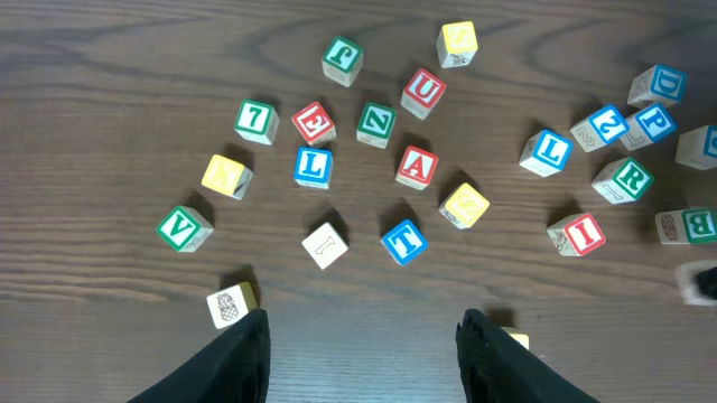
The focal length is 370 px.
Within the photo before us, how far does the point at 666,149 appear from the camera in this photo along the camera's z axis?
36.3cm

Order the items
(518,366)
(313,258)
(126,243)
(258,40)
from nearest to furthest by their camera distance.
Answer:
(518,366), (313,258), (126,243), (258,40)

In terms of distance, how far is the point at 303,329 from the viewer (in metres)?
0.337

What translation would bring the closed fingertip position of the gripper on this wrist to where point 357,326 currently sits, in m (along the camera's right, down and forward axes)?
(-0.002, 0.082, 0.242)

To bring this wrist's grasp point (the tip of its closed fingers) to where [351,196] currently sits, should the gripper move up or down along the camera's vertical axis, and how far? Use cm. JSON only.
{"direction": "up", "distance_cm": 3.9}

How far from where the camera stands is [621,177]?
0.328 meters

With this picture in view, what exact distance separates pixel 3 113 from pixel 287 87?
28.5 cm

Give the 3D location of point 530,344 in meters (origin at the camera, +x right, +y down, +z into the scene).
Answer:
(0.158, 0.133, 0.337)

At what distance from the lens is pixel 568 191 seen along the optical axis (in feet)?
1.169

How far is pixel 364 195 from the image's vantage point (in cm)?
35.4

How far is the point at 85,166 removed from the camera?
1.166 ft

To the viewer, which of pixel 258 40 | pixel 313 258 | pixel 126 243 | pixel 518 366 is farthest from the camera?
pixel 258 40

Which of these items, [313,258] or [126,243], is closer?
[313,258]

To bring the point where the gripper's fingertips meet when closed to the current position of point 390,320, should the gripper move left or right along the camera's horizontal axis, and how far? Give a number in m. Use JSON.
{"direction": "right", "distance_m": 0.028}

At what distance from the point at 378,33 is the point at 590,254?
0.306 meters

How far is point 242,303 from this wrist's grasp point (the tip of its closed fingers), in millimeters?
242

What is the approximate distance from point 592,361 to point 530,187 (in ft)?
0.562

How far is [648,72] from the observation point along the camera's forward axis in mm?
352

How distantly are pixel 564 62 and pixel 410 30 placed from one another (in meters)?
0.163

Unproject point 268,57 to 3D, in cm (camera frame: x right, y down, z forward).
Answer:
(-9.5, -14.8, 37.2)

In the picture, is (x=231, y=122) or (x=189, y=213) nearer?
(x=189, y=213)

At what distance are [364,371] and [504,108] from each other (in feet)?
0.951

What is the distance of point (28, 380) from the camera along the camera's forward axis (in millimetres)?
328

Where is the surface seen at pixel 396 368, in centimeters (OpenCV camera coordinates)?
(3.2, 15.3, 33.3)

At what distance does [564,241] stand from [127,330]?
0.410m

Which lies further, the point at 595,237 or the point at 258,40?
the point at 258,40

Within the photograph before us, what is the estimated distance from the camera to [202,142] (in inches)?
14.15
